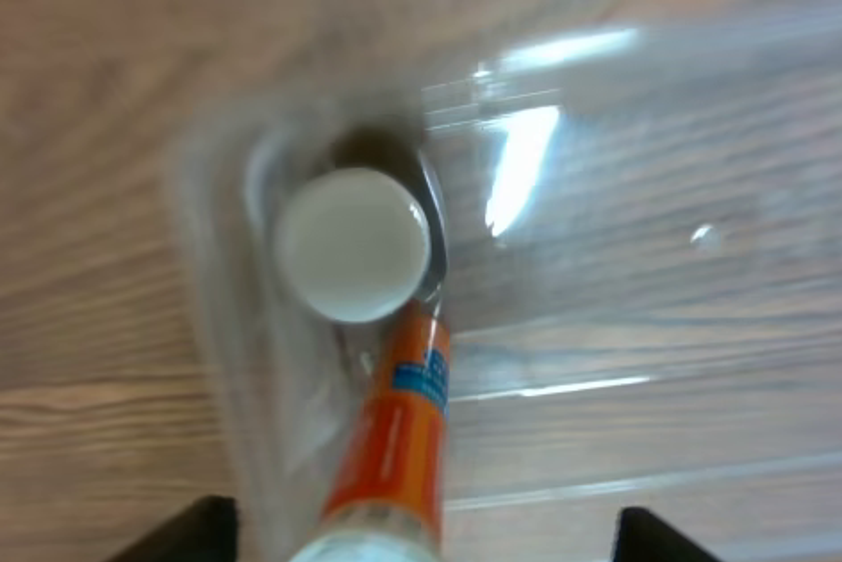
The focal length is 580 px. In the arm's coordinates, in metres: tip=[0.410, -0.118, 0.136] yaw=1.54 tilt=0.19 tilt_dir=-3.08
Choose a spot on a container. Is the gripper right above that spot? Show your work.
Container: at (712, 175)
Spot straight below the gripper: (425, 343)
Offset right in the image ≈ 0.107 m
Offset up in the image ≈ 0.055 m
Image right, in the arm's axes = (cos(yaw), sin(yaw)) = (cos(1.54), sin(1.54)) = (0.031, 1.000)
Image up, in the arm's axes = (-sin(yaw), cos(yaw)) = (-1.000, 0.031)
Move = offset right × image right + offset up × image up = 0.107 × (0.031, 1.000) + 0.055 × (-1.000, 0.031) = (-0.052, 0.109) m
Target = tip + move = (0.410, -0.118) + (-0.052, 0.109) = (0.358, -0.009) m
Distance to move = √((-0.052)² + 0.109²) = 0.121 m
Lined up (within 0.02 m)? 0.121 ≥ 0.02, so no
